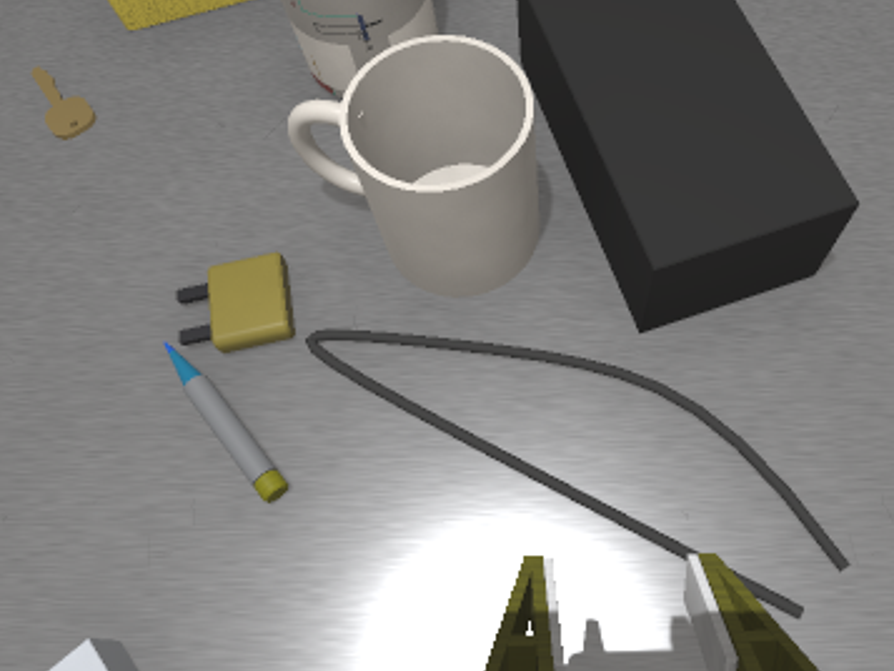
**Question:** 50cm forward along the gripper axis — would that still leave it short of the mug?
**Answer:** no

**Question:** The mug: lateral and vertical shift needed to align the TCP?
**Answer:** left 4.9cm, up 4.5cm

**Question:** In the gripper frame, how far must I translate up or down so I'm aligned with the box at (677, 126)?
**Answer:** up 5.6cm

